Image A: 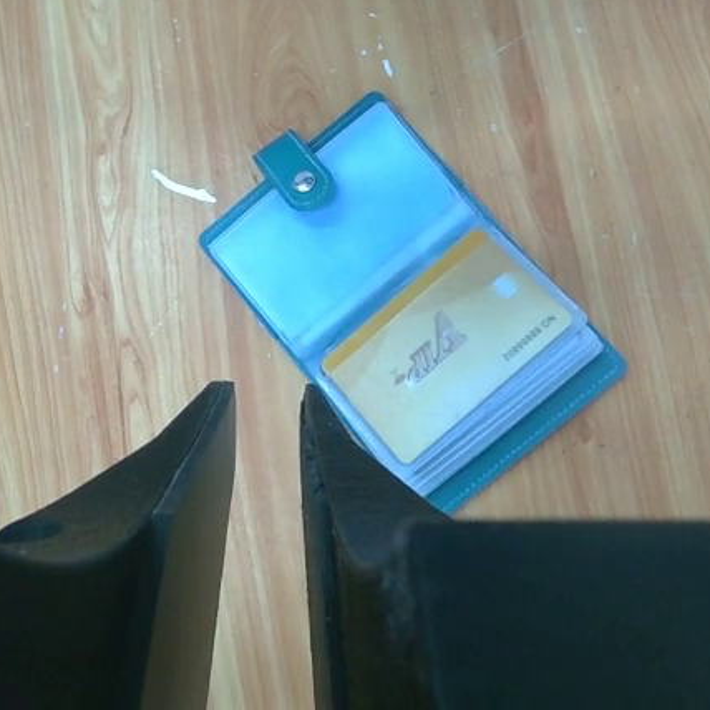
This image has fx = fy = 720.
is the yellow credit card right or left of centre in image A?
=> right
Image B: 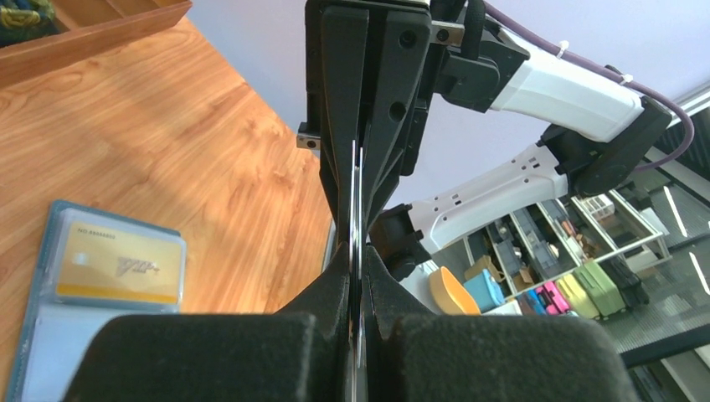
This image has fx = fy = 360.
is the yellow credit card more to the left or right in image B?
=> left
